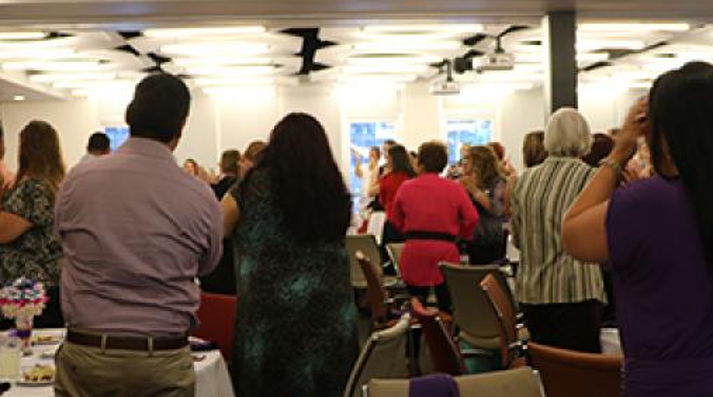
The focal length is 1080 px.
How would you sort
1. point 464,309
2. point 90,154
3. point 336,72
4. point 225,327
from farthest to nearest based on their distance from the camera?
point 336,72 > point 90,154 > point 464,309 > point 225,327

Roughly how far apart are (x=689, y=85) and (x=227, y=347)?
9.74 ft

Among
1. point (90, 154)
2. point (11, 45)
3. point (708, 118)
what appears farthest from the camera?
point (11, 45)

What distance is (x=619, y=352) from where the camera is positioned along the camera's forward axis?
4531 mm

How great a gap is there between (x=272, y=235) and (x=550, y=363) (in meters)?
1.05

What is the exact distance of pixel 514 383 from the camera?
2.80 meters

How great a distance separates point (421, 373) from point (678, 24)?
6.84 metres

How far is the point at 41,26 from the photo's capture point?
36.2 feet

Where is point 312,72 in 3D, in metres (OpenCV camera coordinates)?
(-0.77, -2.23, 19.04)

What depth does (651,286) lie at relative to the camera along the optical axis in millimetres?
2300

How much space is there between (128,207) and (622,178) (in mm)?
1359

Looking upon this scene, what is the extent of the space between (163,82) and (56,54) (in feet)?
41.0

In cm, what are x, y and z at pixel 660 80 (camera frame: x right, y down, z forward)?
(65, -25, 229)

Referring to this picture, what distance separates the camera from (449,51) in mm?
15831

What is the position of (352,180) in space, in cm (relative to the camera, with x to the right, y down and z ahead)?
(-8, -36, 2218)

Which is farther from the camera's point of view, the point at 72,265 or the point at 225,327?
the point at 225,327

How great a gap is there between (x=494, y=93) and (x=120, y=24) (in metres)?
12.0

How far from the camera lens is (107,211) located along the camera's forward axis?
9.97ft

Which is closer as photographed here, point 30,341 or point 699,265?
point 699,265

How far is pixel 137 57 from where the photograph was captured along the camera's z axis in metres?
16.0

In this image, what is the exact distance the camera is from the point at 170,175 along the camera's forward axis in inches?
122

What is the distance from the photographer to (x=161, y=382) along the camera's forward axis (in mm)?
3103

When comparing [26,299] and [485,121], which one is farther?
[485,121]
